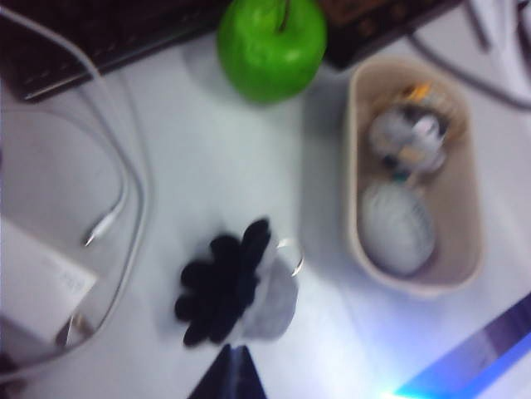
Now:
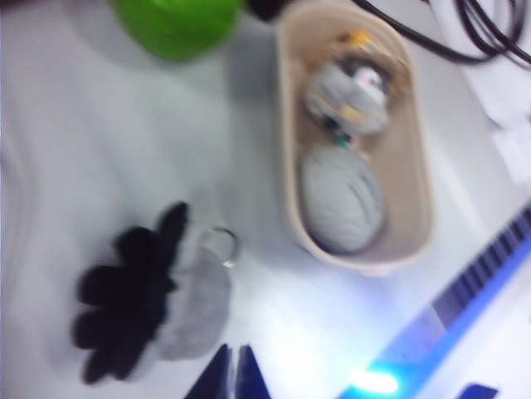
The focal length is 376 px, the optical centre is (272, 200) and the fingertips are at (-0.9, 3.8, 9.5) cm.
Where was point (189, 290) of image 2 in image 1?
[267, 287]
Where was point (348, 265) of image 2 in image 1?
[399, 286]
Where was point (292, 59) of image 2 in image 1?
[360, 105]
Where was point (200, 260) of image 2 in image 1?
[276, 265]
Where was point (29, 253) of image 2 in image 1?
[148, 244]
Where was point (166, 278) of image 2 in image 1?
[252, 275]
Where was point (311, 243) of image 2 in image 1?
[366, 262]
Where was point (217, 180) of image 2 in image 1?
[290, 203]
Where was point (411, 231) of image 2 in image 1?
[460, 261]
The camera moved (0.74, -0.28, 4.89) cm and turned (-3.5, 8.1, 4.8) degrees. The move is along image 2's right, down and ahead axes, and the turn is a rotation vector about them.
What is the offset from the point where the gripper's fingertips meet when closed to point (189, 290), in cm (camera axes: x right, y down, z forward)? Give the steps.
In image 1: (267, 287)
Lens distortion: small
Without the rotation = (267, 287) rotated by (3.5, -8.1, -4.8) degrees = (220, 266)
Disparity in x = 220 − 189 = 31 px
Pixels from centre = 220 − 272 = -52 px
Depth = (focal length × move right − pixels from centre × move ahead) ÷ disparity = (376 × 0.74 − (-52) × 4.89) ÷ 31 = (278.24 − (-254.28)) ÷ 31 = 532.52 ÷ 31 = 17.2 cm
Right of the camera = (x − centre x) × depth ÷ focal length = (189 − 272) × 17.2 ÷ 376 = -3.8 cm
Down from the camera = (y − centre y) × depth ÷ focal length = (290 − 200) × 17.2 ÷ 376 = 4.1 cm
From the fingertips = (right, down, depth) − fingertips = (-3.8, 4.1, 17.2) − (-0.9, 3.8, 9.5) = (-2.9, 0.3, 7.7) cm
Between the fingers? no
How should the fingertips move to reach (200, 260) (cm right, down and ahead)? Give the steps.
In image 1: (276, 265)
Lens distortion: small
Without the rotation = (276, 265) rotated by (3.5, -8.1, -4.8) degrees = (227, 244)
Disparity in x = 227 − 200 = 27 px
Pixels from centre = 227 − 272 = -45 px
Depth = (focal length × move right − pixels from centre × move ahead) ÷ disparity = (376 × 0.74 − (-45) × 4.89) ÷ 27 = (278.24 − (-220.05)) ÷ 27 = 498.29 ÷ 27 = 18.5 cm
Right of the camera = (x − centre x) × depth ÷ focal length = (200 − 272) × 18.5 ÷ 376 = -3.5 cm
Down from the camera = (y − centre y) × depth ÷ focal length = (260 − 200) × 18.5 ÷ 376 = 3.0 cm
From the fingertips = (right, down, depth) − fingertips = (-3.5, 3.0, 18.5) − (-0.9, 3.8, 9.5) = (-2.6, -0.8, 9.0) cm
Between the fingers? no
